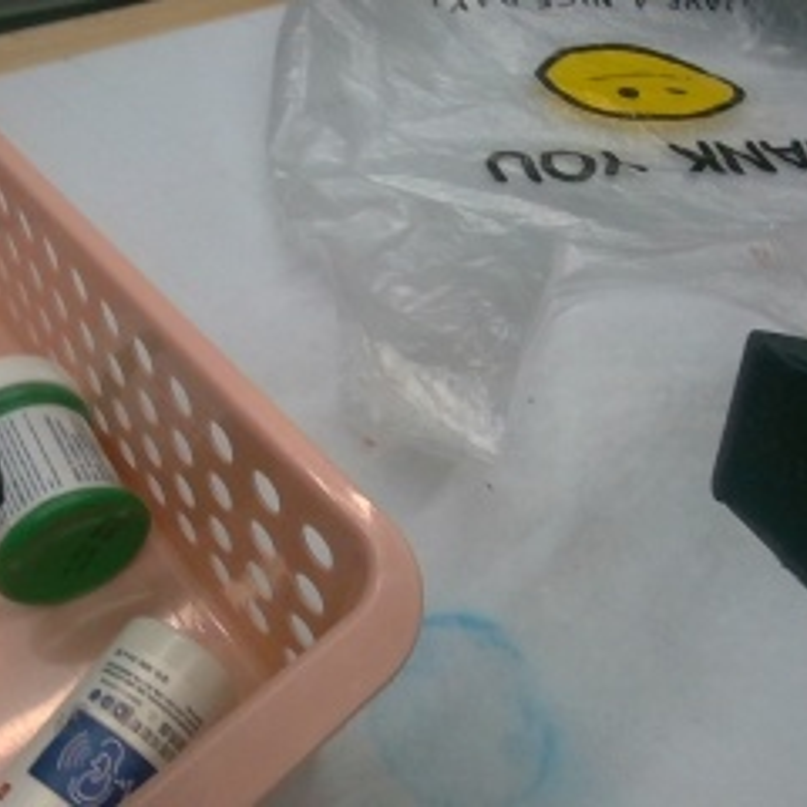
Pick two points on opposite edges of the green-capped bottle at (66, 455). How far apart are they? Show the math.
Actual span ~ 5.8 cm
Endpoints: (65, 376), (70, 598)
Apparent span = sqrt((70 - 65)**2 + (598 - 376)**2) = 222 px
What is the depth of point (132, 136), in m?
0.354
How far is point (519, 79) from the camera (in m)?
0.403
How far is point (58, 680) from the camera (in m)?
0.175
